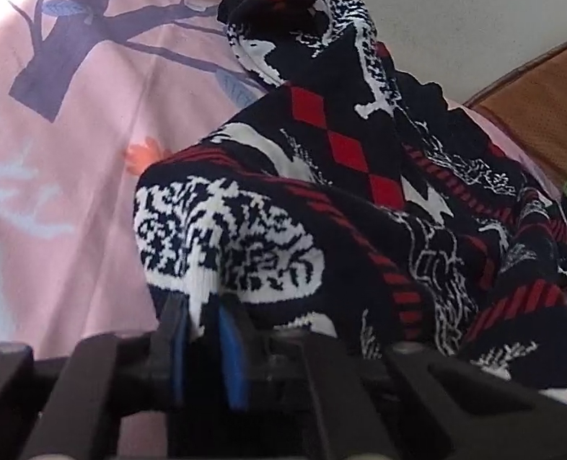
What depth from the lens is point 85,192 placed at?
0.188 meters

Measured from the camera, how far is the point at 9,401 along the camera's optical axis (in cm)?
7.5

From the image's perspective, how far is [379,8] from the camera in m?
0.530

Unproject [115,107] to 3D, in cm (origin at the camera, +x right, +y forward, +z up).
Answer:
(-7.4, 22.7, 5.4)

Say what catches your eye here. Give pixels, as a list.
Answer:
- dark knitted garment (348, 208)

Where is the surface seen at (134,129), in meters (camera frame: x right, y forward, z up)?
(-0.064, 0.224, 0.043)

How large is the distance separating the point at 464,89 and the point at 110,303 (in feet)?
1.790

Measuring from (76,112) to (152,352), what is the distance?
147mm

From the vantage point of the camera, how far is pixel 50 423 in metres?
0.067

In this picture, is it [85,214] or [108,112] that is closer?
[85,214]

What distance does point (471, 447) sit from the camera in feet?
0.218

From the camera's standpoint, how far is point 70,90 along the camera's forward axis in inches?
8.57

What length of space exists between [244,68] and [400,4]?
0.280 meters

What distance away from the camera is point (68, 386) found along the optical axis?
3.08 inches

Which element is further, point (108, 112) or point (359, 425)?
point (108, 112)

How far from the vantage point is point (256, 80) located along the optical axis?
33.3cm

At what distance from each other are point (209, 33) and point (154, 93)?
0.112 m

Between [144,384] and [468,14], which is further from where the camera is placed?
[468,14]
